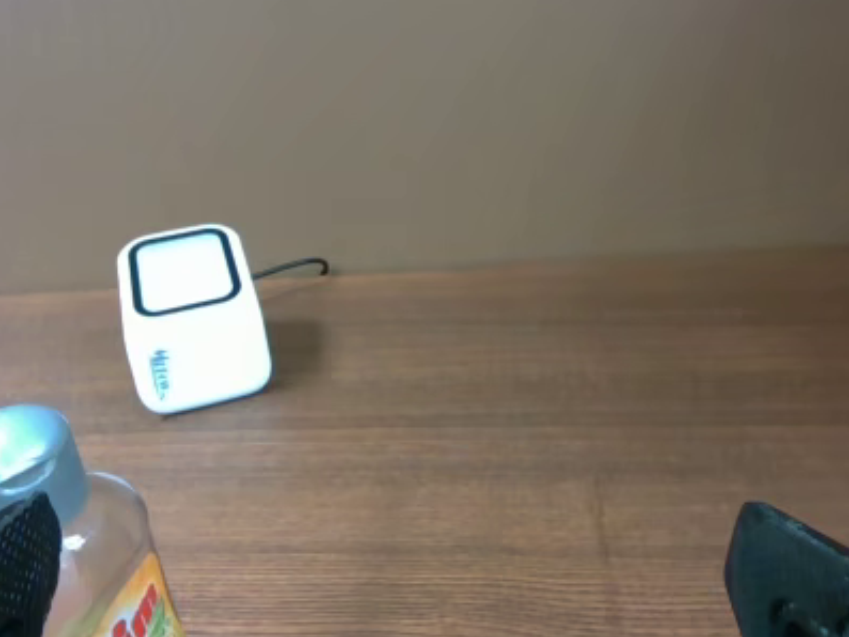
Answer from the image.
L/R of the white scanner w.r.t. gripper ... left
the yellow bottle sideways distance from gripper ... 3.7 in left
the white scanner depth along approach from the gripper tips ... 12.5 in
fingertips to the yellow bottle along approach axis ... 2.5 in
